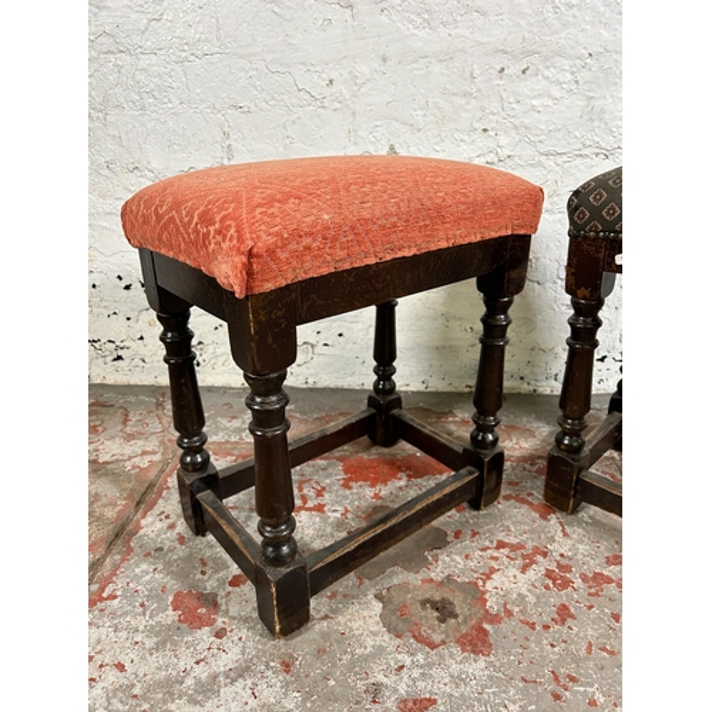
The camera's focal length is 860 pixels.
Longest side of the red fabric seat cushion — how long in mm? 412 mm
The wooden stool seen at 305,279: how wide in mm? 496 mm
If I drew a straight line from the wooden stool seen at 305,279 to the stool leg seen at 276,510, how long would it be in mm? 254 mm
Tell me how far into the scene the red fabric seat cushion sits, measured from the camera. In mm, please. 810 mm
